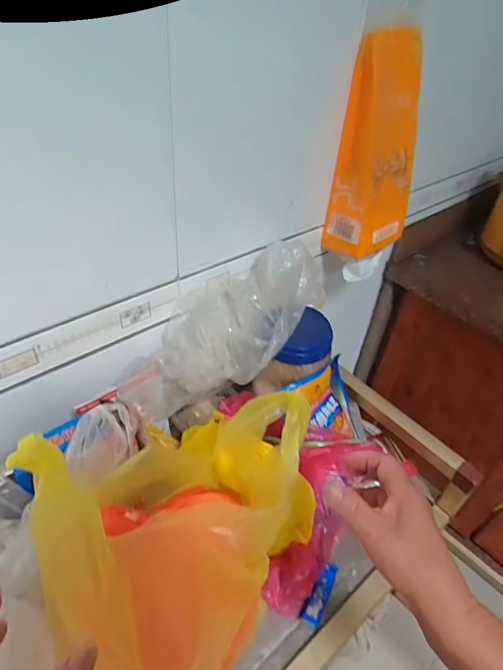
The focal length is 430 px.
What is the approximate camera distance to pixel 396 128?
0.67 meters

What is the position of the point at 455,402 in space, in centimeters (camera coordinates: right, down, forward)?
(51.3, 16.9, 108.6)

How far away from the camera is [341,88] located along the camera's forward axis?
624 mm

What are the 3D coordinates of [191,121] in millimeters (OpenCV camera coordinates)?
(-89, -318, 646)

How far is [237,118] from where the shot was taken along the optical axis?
65.4cm

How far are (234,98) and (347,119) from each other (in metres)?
0.17

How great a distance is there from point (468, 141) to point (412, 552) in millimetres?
1461

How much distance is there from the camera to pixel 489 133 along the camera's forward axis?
130.8 centimetres

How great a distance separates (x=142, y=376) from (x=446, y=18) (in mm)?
1422

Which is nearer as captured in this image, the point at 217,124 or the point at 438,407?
the point at 217,124

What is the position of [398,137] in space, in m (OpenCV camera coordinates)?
(0.233, -0.313, 0.684)

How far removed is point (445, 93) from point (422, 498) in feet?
4.88

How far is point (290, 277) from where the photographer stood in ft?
2.05

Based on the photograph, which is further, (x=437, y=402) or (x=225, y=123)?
(x=437, y=402)

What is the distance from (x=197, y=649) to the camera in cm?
37.1

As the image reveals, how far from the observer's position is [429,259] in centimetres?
108.1

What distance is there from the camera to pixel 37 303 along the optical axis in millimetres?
507

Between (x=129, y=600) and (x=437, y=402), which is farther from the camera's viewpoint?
(x=437, y=402)

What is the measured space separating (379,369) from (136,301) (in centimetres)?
83.6

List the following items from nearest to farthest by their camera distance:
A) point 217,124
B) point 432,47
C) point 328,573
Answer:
1. point 328,573
2. point 217,124
3. point 432,47

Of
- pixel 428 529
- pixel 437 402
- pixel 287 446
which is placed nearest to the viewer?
pixel 428 529

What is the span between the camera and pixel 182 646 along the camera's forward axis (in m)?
0.36

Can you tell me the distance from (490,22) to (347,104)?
899mm
